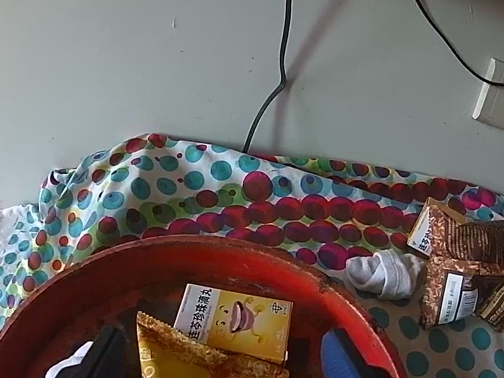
(1) Estimate the distance between the camera and the dotted cloth located at (325, 211). Give it in cm.
Solution: 38.5cm.
(2) Need to know how long the yellow box located at (223, 320) is before moving on. Give it in cm.
Solution: 8.5cm.
